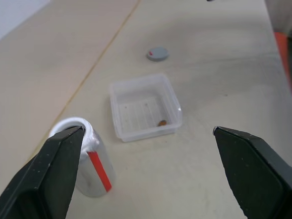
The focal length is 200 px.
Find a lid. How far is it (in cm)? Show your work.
Location: (157, 53)
Edges: (146, 55), (168, 53)
Apparent span = √((168 − 146)² + (55 − 53)²) = 22 px
Real span ≈ 4.7 cm
Distance from the camera = focal length × real span ÷ apparent span = 200 × 4.7 ÷ 22 = 42.7 cm
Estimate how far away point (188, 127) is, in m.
0.30
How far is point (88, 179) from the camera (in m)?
0.21
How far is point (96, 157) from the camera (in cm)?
19.4
